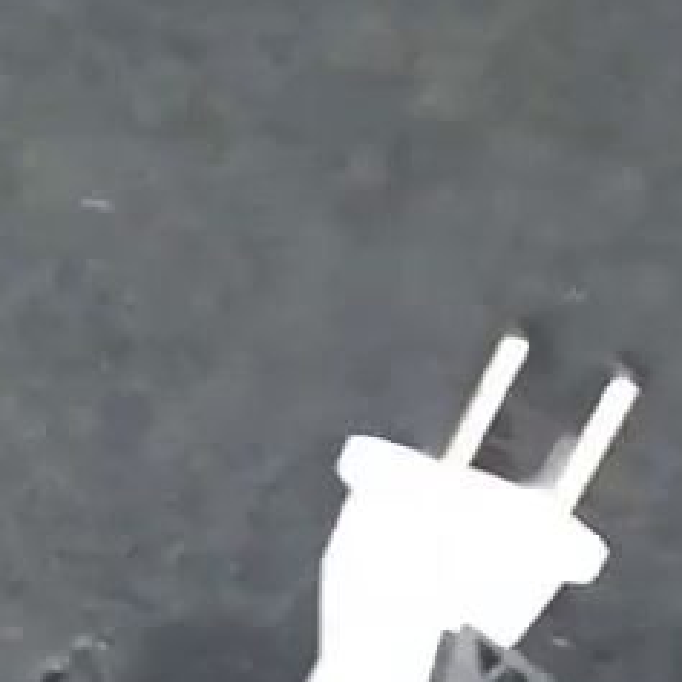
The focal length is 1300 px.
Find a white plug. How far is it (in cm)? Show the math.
Position in the image: (441, 548)
Edge pixels: (324, 556), (542, 609)
Apparent size = sqrt((542 - 324)^2 + (609 - 556)^2) = 224 px
Actual size ≈ 2.2 cm
Distance from the camera = focal length * actual size / apparent size = 1300 * 2.2 / 224 = 12.8 cm
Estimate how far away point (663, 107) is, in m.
0.115
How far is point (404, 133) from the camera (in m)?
0.114
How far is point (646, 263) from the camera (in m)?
0.118
